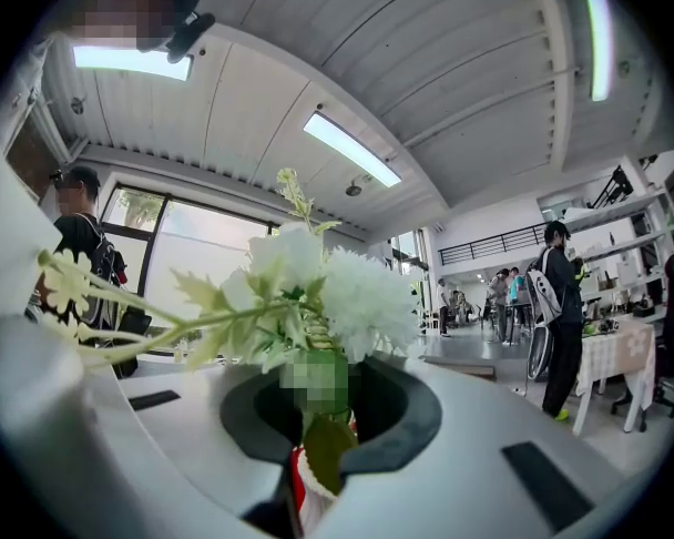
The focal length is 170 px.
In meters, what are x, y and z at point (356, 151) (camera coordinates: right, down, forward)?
(0.185, -1.130, 1.399)

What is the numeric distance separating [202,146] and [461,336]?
622.7 cm

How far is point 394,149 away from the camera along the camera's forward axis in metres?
1.480

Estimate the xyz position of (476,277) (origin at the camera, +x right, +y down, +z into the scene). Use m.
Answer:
(6.530, 0.421, 6.544)

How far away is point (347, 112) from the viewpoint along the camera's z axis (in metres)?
1.251

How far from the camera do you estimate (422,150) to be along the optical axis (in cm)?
161.5

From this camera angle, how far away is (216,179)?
191.8 centimetres

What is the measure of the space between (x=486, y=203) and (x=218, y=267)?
4307mm

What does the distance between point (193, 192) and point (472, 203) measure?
429.8 cm

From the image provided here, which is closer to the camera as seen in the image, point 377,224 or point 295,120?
point 295,120

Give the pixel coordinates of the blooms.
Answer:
(329, 286)

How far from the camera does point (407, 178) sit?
2.109 m

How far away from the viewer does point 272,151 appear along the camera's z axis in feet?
5.543

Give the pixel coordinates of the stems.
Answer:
[316,368]

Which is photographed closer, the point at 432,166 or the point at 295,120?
the point at 295,120

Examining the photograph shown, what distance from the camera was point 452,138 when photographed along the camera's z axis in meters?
1.368

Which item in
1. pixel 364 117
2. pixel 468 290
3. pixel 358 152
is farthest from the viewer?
pixel 468 290

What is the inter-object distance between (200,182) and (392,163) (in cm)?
264.9

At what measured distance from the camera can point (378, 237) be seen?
3697mm
